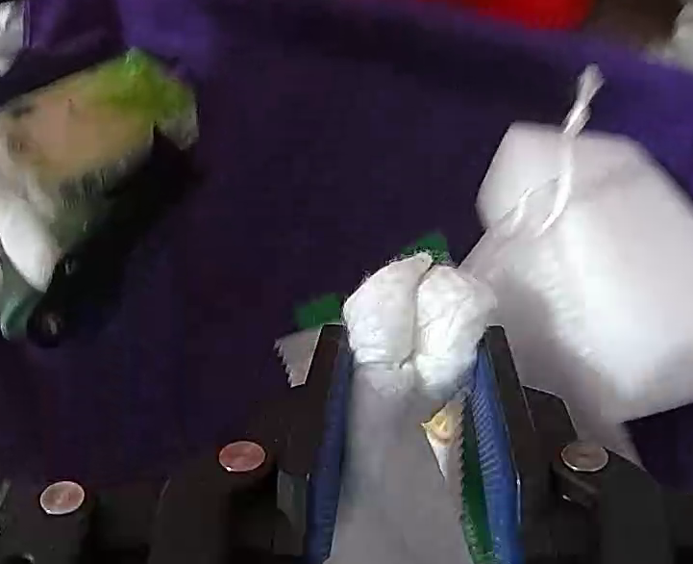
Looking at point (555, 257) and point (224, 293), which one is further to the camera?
point (224, 293)

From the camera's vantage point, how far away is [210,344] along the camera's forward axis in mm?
198

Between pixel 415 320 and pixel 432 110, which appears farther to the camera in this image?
pixel 432 110

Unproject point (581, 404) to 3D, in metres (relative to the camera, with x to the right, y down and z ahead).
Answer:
(0.051, 0.028, 0.121)

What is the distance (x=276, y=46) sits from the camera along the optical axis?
0.792ft

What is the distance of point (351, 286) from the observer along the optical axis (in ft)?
0.634

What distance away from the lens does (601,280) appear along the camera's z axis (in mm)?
123

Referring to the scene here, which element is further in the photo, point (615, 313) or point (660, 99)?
point (660, 99)

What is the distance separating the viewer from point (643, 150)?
0.172m

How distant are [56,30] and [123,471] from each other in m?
0.213

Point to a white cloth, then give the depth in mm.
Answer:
[411,501], 102 mm

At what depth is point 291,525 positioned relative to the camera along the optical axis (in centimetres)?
7.3

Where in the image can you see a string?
(564, 177)

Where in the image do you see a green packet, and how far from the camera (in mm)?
[123,107], 219 mm

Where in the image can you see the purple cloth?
(363, 136)

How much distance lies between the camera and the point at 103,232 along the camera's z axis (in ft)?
0.692

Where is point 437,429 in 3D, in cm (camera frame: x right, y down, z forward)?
(1.7, 2.8, 10.8)

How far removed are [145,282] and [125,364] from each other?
0.032 metres

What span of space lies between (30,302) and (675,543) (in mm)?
221

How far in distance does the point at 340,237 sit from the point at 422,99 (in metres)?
0.063

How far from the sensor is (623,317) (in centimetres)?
11.9
